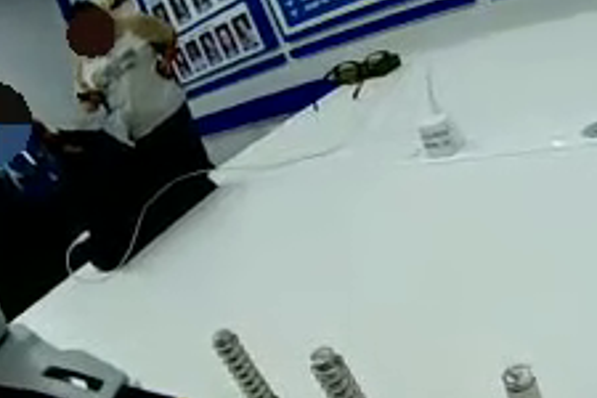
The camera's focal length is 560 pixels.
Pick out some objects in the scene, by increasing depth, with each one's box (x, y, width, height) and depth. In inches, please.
1. white power adapter: [417, 69, 47, 90]; 22.3 in
2. black glasses: [324, 50, 77, 48]; 45.4 in

